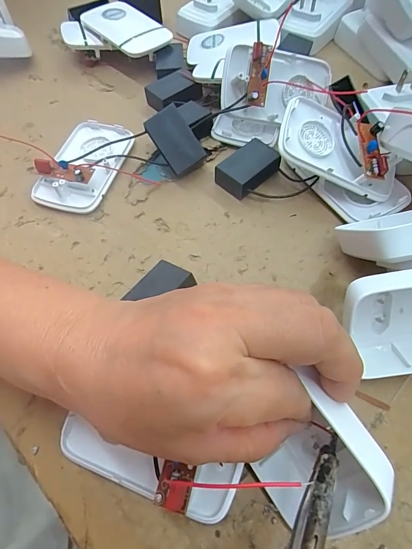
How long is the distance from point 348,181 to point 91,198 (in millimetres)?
197

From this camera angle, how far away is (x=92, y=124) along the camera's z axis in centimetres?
30.5

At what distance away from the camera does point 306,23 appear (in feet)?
1.135

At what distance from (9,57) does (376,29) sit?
37.1cm

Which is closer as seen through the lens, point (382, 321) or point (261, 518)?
point (261, 518)

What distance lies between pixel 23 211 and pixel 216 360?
232mm

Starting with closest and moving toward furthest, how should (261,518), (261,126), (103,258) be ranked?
(261,518) → (103,258) → (261,126)

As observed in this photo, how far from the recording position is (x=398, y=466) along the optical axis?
0.180 m

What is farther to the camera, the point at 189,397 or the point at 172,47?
the point at 172,47

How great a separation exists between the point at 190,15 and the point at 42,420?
420 millimetres

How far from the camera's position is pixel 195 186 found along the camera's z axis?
0.278m

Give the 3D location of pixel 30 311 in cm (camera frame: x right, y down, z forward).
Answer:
(-8.1, 1.7, 15.7)

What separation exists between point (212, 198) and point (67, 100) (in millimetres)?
207

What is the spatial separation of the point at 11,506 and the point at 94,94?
375 mm

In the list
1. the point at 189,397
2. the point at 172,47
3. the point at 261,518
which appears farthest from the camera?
the point at 172,47

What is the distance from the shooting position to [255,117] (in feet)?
0.940

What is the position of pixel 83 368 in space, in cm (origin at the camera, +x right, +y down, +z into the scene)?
(-5.0, 3.9, 14.1)

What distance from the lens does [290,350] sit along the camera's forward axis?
124 mm

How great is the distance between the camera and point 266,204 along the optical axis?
267 mm

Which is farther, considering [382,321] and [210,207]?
[210,207]

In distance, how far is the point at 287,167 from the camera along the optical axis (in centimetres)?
27.7

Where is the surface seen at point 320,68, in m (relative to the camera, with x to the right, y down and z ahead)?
(0.097, -0.174, 0.284)

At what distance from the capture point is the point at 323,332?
0.123 m
